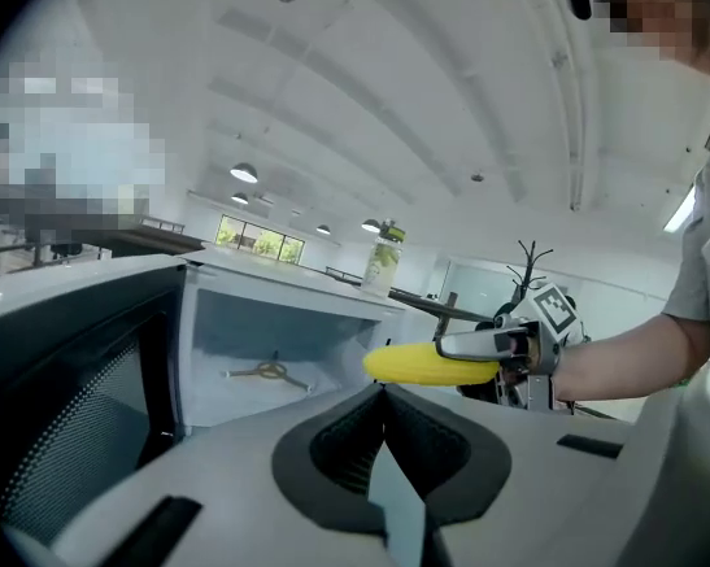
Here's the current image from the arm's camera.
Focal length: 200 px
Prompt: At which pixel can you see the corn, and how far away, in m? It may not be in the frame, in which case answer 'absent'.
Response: column 417, row 367, 0.19 m

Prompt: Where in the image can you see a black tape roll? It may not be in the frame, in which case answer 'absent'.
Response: absent

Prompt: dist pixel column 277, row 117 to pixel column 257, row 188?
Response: roughly 2.87 m

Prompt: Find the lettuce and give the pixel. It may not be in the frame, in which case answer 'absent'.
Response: absent

